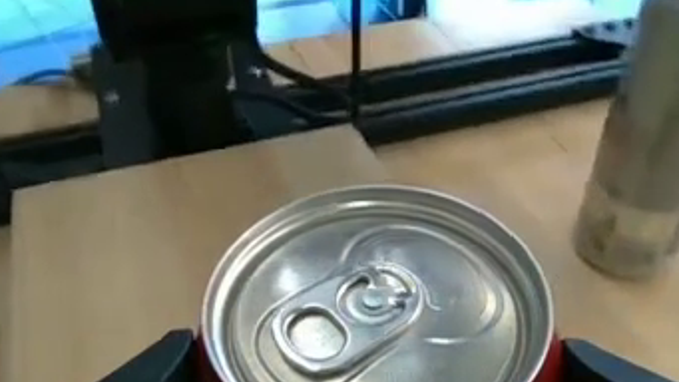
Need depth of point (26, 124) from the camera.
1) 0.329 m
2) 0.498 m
2
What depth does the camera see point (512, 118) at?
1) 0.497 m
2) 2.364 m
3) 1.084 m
1
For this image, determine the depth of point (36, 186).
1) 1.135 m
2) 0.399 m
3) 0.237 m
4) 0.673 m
2
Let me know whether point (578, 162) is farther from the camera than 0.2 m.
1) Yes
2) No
1
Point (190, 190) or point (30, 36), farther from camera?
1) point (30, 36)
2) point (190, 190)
1
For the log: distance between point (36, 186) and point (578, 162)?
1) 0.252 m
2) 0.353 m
2
